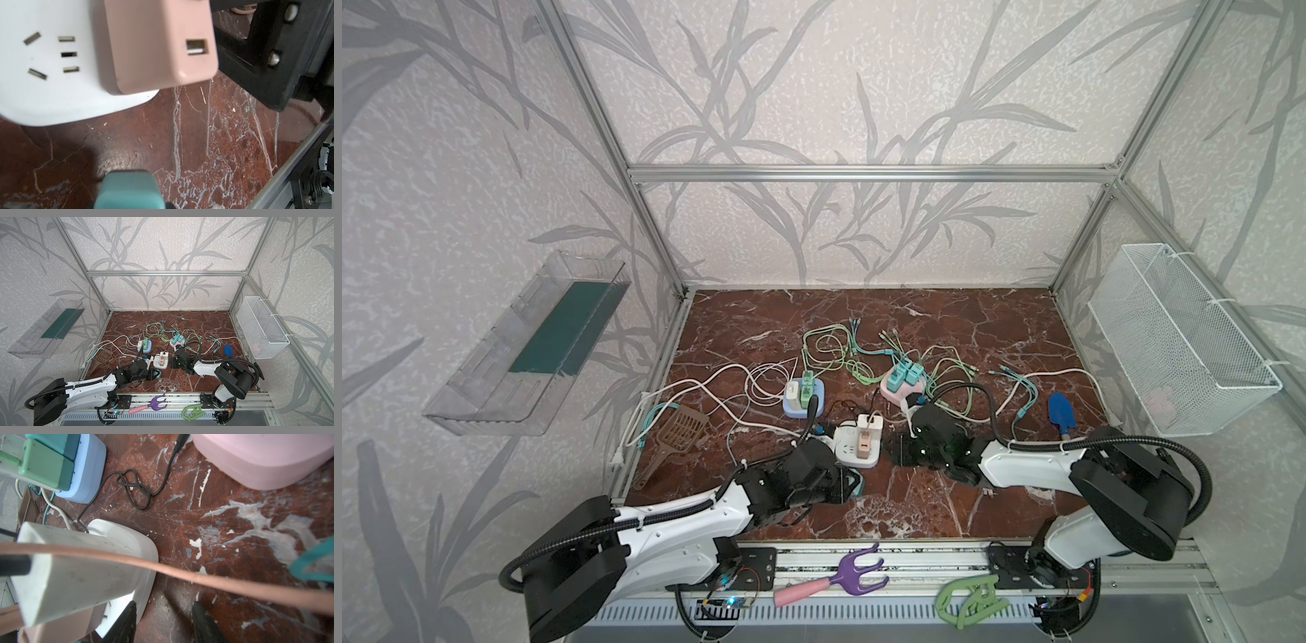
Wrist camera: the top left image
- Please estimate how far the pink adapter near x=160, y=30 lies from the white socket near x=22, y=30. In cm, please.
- 5.5 cm
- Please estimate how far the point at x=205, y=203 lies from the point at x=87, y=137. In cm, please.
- 12.6 cm
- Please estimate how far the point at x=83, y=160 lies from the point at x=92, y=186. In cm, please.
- 1.6 cm
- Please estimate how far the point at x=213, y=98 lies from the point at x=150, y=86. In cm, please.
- 14.3 cm
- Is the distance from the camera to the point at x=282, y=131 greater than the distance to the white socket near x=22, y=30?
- yes
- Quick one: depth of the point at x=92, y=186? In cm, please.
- 13.2 cm
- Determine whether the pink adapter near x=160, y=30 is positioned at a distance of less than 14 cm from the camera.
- yes
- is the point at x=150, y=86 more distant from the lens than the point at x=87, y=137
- no
